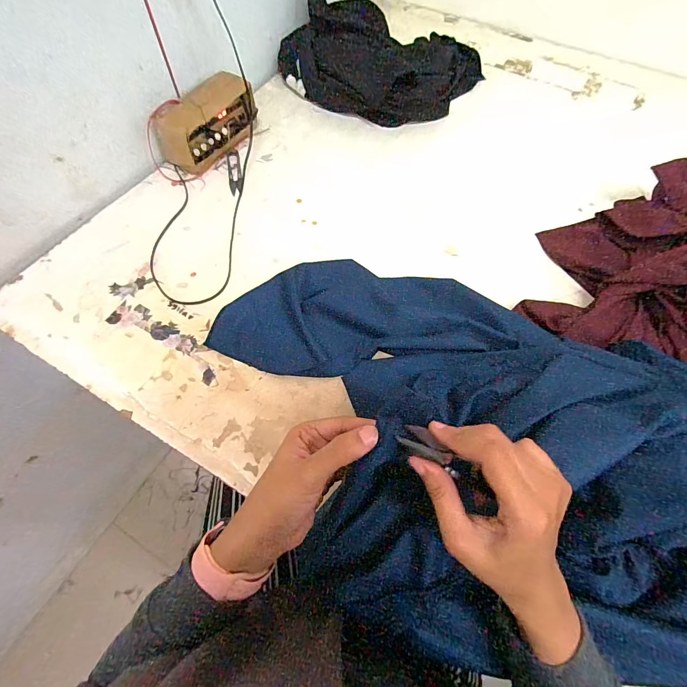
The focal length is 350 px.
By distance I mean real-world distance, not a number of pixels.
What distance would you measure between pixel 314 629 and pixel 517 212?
25.93 inches

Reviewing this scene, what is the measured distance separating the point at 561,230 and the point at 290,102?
57.1 centimetres

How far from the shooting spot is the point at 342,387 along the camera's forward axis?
0.447 metres

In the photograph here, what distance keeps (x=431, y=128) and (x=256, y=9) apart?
39.2 cm

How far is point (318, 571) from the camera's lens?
33.8cm

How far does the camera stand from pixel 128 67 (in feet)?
1.700

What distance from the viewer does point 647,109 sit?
2.420ft

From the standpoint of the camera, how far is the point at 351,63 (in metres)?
0.717

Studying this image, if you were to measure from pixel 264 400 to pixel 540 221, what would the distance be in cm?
54.4

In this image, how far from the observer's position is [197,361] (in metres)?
0.459

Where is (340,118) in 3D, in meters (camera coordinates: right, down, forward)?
(-0.006, -0.449, 0.694)

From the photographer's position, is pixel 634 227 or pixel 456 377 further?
pixel 634 227

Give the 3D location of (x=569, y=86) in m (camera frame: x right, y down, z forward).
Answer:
(0.504, -0.572, 0.776)

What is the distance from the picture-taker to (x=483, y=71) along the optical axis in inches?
30.75

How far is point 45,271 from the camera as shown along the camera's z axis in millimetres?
507

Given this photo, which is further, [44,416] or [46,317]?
[44,416]

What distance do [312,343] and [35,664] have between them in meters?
1.284

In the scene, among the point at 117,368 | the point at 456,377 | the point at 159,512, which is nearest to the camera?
the point at 456,377

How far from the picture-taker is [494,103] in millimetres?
739

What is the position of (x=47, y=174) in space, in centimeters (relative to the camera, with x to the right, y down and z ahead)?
(-41.1, -23.5, 48.3)

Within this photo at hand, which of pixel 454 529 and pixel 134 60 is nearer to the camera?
pixel 454 529

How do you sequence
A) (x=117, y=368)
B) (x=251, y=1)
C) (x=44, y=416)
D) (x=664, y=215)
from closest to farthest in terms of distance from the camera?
(x=117, y=368), (x=664, y=215), (x=251, y=1), (x=44, y=416)

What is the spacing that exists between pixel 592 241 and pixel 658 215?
0.273 ft
